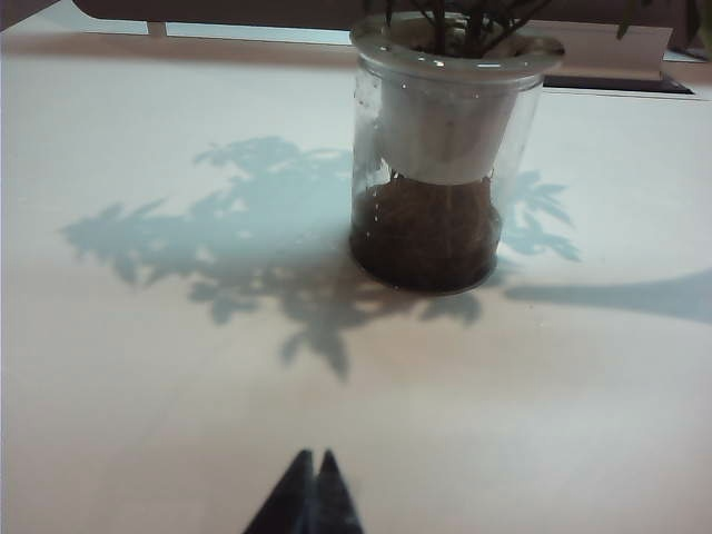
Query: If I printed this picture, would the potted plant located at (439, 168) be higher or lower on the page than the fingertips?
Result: higher
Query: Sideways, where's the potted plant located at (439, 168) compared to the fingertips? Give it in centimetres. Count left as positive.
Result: -4.9
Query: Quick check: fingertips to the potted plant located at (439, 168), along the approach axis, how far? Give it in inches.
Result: 8.2
